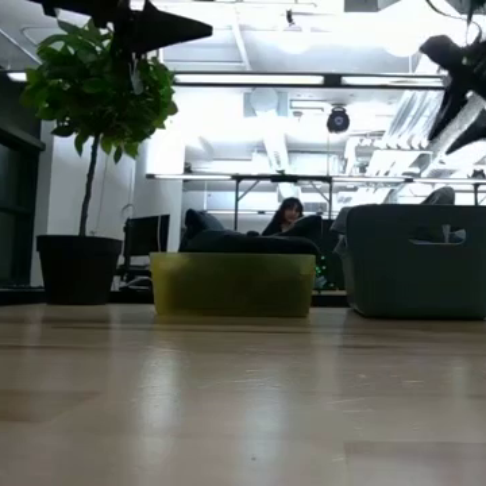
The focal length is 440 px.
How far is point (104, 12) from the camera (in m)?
0.40
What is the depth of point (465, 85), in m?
0.51
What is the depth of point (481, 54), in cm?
52.8
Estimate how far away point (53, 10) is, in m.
0.40
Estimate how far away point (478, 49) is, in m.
0.54
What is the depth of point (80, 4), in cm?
39.1
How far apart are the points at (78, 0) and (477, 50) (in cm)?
43.6
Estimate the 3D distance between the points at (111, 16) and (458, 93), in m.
0.37
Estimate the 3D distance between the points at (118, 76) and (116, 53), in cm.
2.9
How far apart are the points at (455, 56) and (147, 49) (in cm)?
32.6
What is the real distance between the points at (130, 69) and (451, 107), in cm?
35.9
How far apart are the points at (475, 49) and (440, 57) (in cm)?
8.8
